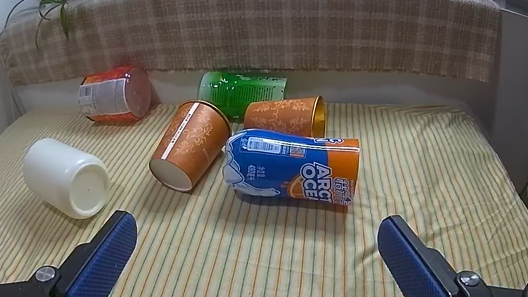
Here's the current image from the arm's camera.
Drawing a vertical line through the checked cloth sill at pixel <253, 27>, how many of the red-orange cup at pixel <113, 95> and the checked cloth sill at pixel <253, 27> lie strictly to its left in the picture: one or none?
1. one
2. none

1. one

Would the left-right distance between the green cup at pixel <241, 93> and the red-orange cup at pixel <113, 95> start shrinking if the green cup at pixel <241, 93> rolled toward the left of the picture?
1. no
2. yes

2. yes

